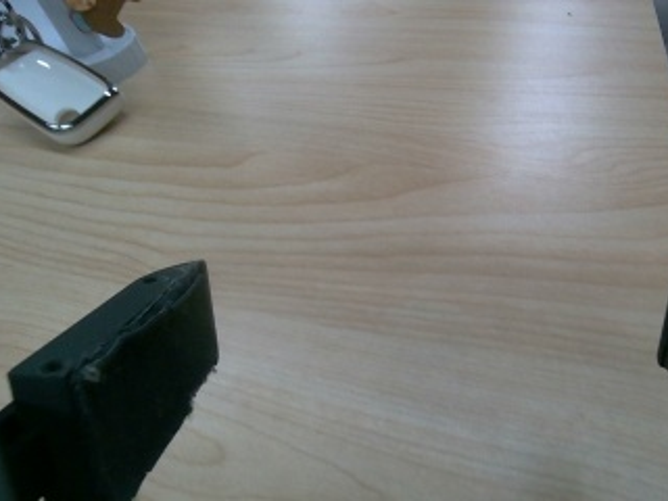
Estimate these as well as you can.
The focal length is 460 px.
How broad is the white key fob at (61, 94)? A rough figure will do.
4cm
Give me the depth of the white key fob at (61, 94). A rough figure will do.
23cm
